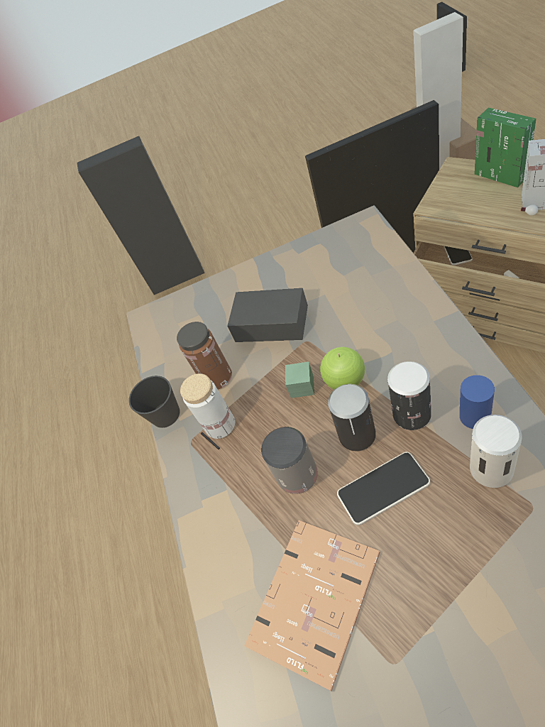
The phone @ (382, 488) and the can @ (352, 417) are five inches apart.
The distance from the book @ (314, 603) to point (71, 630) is fifty-five inches.
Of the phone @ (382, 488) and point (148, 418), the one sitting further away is point (148, 418).
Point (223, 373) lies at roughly forty-three inches from the camera.
